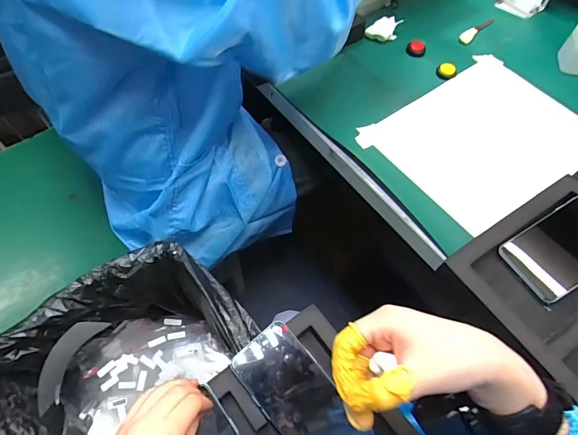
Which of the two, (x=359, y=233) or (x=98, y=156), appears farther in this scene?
(x=359, y=233)

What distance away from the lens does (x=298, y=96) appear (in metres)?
0.67

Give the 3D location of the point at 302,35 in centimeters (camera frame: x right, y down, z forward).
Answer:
(1.6, -20.7, 43.4)

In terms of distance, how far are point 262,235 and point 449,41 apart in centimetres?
50.1

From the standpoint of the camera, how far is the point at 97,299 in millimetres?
554

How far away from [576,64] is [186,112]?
663mm

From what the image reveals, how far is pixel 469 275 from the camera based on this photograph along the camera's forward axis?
0.41 meters

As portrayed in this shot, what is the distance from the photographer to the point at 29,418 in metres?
0.52

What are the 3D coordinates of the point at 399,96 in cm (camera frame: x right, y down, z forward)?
(18.5, -20.1, 63.4)

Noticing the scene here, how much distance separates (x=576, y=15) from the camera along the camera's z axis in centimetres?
63.7

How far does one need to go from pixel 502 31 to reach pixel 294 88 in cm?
39.8

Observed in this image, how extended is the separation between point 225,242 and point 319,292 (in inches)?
19.90

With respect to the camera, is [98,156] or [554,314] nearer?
[554,314]

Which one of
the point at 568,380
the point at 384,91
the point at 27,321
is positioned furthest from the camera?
the point at 384,91

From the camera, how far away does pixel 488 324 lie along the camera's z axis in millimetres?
400

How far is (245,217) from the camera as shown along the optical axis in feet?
2.24

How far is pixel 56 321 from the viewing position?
527 millimetres

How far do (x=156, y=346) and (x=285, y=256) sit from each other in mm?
525

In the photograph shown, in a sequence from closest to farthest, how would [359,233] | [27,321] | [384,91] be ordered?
[27,321], [384,91], [359,233]

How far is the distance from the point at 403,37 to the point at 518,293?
1.570 ft

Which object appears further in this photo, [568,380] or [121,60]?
[121,60]

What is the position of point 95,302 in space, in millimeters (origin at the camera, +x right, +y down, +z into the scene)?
(-282, 123, 554)

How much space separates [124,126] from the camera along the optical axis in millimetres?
508
